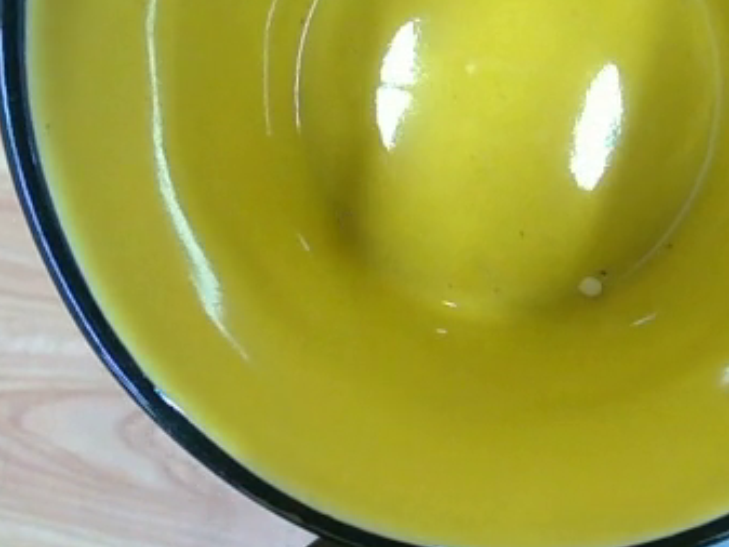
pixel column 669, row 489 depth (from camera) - 8.5 cm
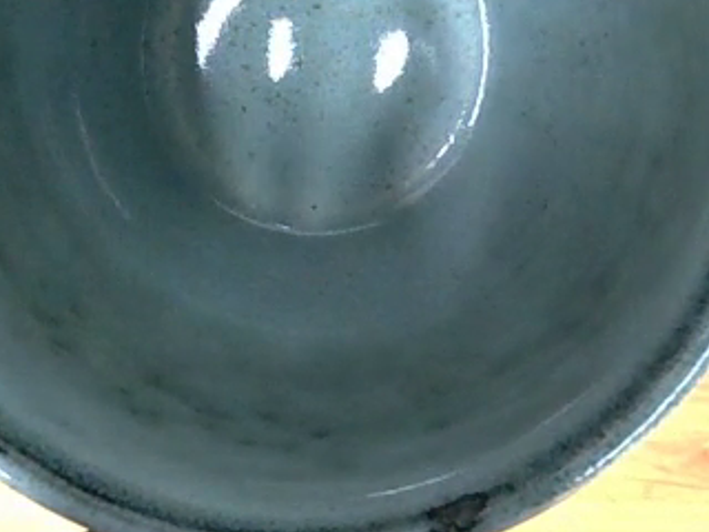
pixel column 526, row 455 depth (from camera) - 7.9 cm
